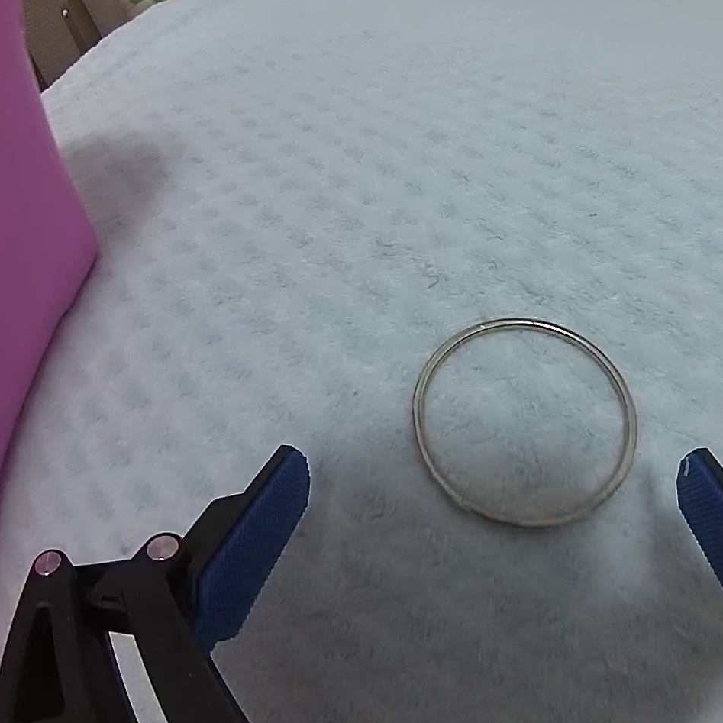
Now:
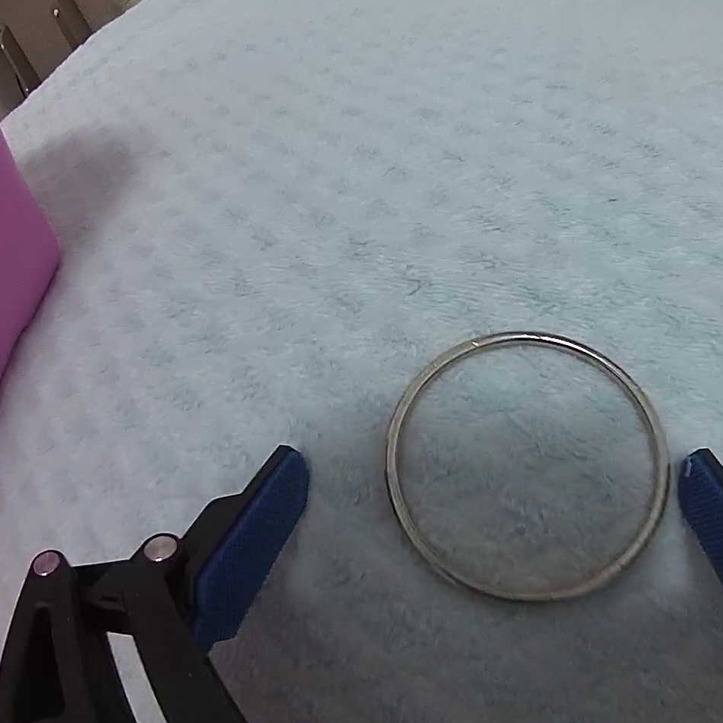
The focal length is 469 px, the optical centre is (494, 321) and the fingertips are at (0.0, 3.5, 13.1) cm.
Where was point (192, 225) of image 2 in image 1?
[231, 225]
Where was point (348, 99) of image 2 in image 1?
[366, 120]
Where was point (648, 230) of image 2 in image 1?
[622, 240]
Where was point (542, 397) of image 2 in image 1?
[535, 368]
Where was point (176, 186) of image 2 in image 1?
[211, 190]
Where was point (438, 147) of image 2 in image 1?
[446, 167]
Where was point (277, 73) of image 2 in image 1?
[298, 91]
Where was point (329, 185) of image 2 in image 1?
[356, 195]
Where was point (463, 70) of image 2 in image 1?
[465, 95]
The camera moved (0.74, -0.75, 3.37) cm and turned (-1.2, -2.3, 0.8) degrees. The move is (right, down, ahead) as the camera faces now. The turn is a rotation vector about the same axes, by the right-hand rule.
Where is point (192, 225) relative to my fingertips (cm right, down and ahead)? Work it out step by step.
Same point in image 1: (231, 225)
Lens distortion: too large to triangulate
Depth ≈ 15.4 cm
Right of the camera ≈ -11.9 cm
Down from the camera ≈ -3.8 cm
Offset = (right, down, depth) - fingertips = (-11.9, -3.8, 15.4) - (0.0, 3.5, 13.1) = (-11.9, -7.3, 2.3) cm
Between the fingers? no
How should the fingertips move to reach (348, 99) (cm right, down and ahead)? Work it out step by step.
Same point in image 1: (366, 120)
Lens distortion: too large to triangulate
Depth ≈ 20.2 cm
Right of the camera ≈ -7.1 cm
Down from the camera ≈ -10.8 cm
Offset = (right, down, depth) - fingertips = (-7.1, -10.8, 20.2) - (0.0, 3.5, 13.1) = (-7.1, -14.3, 7.1) cm
Between the fingers? no
